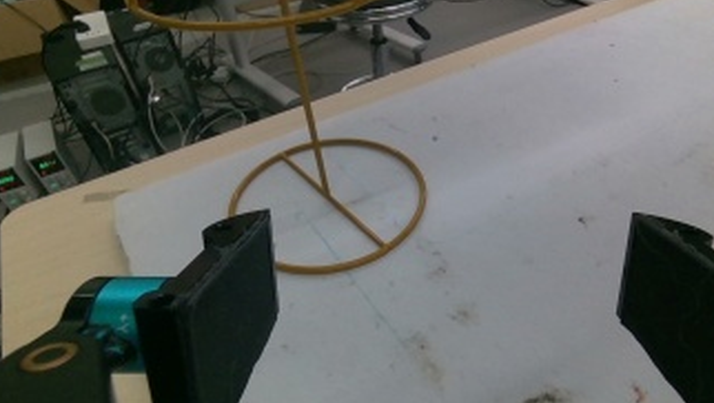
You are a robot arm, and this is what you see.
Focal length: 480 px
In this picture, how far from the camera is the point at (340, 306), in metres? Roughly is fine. 0.32 m.
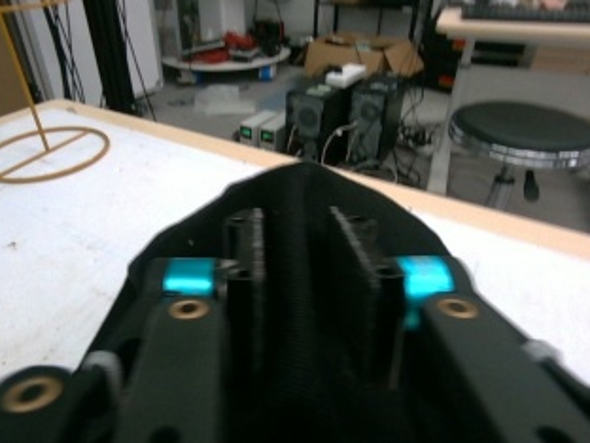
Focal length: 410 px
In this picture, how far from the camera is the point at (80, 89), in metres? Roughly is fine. 1.32 m.
